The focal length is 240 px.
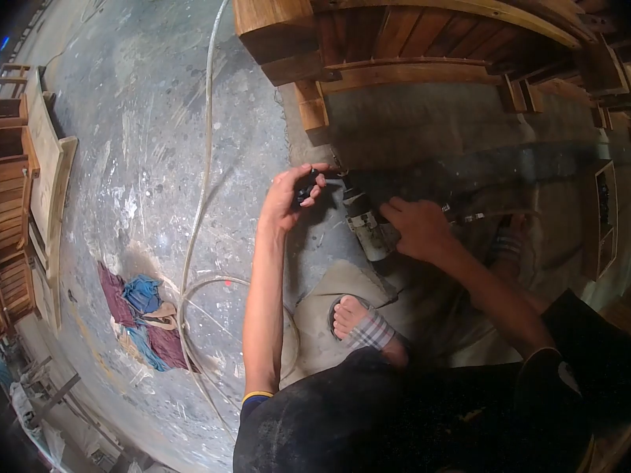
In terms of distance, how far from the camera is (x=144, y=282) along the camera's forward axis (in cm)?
53.6

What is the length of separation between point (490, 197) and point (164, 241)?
0.76 metres

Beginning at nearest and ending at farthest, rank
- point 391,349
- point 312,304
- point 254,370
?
point 254,370 < point 391,349 < point 312,304

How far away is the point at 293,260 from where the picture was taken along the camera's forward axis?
497 millimetres

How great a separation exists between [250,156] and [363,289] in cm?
35.1

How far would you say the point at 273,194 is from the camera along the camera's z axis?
0.38 metres

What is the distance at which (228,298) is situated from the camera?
0.53 metres

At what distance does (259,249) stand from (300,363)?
34.2 cm

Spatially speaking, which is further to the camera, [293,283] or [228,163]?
[293,283]

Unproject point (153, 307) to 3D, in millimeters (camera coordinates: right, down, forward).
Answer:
(-449, 195, 538)

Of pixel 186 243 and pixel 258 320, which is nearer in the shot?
pixel 258 320

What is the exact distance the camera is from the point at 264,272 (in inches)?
14.90

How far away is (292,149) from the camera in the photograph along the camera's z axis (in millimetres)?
442

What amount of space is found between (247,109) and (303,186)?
21.4cm

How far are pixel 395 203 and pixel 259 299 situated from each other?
0.26 meters

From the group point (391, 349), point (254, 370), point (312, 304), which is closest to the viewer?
point (254, 370)

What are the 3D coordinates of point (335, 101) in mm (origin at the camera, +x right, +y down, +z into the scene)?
(37, -256, 406)

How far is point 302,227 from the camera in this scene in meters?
0.48

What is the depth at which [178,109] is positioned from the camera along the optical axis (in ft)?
1.43

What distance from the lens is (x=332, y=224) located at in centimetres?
47.3

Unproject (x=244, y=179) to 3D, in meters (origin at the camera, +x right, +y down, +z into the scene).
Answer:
(-0.145, -0.116, 0.466)

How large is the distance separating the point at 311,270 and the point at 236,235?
17.4cm
